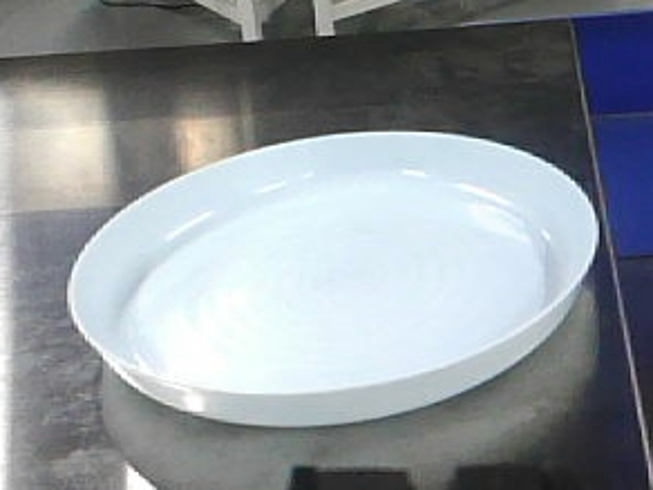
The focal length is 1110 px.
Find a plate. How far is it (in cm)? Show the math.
Location: (352, 276)
Edges: (73, 312), (597, 247)
Apparent size = sqrt((597 - 73)**2 + (312 - 247)**2) = 528 px
Real size ~ 17.4 cm
Distance = focal length * real size / apparent size = 1110 * 17.4 / 528 = 36.6 cm
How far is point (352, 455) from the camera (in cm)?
31.4
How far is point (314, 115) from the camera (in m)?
0.54
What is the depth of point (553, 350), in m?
0.35
